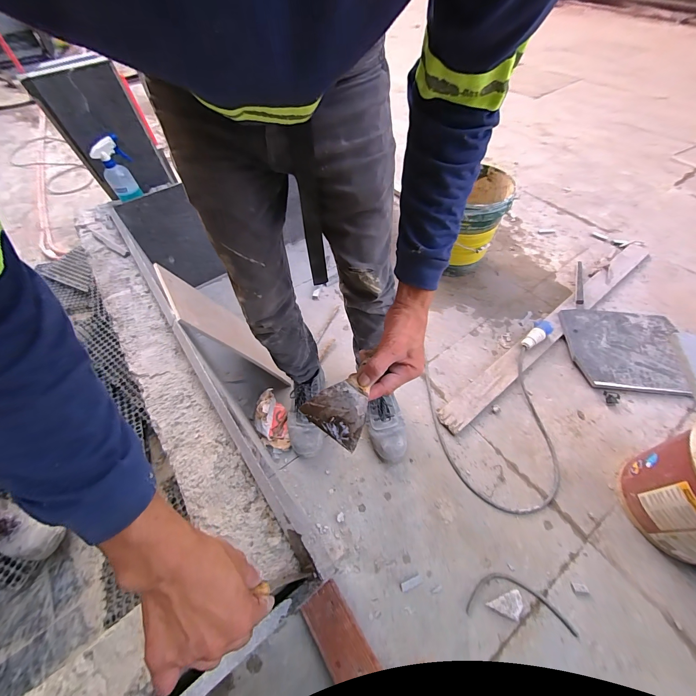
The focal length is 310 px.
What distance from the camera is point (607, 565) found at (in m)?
0.74

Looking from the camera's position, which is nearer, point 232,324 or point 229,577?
point 229,577

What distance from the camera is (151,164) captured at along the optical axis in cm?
107.3

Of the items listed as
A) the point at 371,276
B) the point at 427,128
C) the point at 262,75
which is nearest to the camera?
the point at 262,75

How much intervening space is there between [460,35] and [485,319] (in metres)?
1.08

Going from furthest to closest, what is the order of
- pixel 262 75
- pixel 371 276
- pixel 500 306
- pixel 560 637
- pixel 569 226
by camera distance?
pixel 569 226, pixel 500 306, pixel 560 637, pixel 371 276, pixel 262 75

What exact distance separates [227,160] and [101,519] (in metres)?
0.45

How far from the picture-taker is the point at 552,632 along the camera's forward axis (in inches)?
26.55

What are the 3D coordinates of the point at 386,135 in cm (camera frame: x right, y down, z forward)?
(6.0, -33.3, 48.3)

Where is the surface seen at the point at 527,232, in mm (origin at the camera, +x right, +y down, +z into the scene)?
(901, -579, 1550)

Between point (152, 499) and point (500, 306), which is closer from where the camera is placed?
point (152, 499)

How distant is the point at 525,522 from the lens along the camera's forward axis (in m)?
0.79

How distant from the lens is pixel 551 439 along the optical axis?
3.025 ft

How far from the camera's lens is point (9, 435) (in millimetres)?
213

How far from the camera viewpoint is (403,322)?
39.0cm

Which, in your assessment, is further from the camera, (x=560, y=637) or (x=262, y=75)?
(x=560, y=637)

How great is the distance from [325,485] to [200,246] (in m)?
1.02

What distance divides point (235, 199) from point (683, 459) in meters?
1.01

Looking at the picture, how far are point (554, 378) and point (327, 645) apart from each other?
38.47 inches

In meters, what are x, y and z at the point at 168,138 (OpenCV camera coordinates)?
(-0.258, -0.301, 0.444)

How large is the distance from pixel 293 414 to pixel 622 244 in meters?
1.65

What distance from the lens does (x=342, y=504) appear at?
83.1cm

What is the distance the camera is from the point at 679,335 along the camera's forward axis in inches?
27.06
